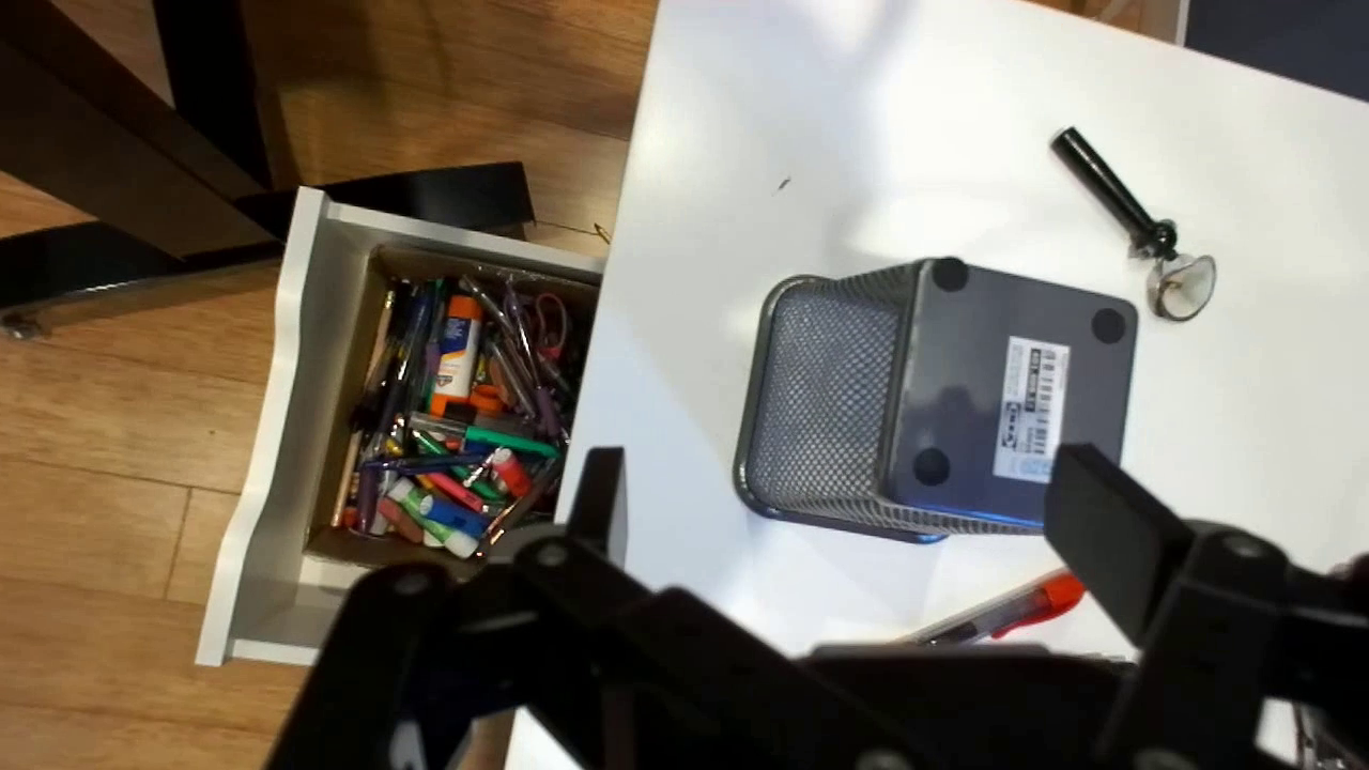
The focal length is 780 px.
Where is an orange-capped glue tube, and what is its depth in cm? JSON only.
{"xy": [458, 349], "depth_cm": 62.8}
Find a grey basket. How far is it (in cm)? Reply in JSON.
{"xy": [805, 466], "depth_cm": 27.7}
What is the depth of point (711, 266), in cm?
32.2
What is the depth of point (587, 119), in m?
1.081
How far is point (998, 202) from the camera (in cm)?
34.0
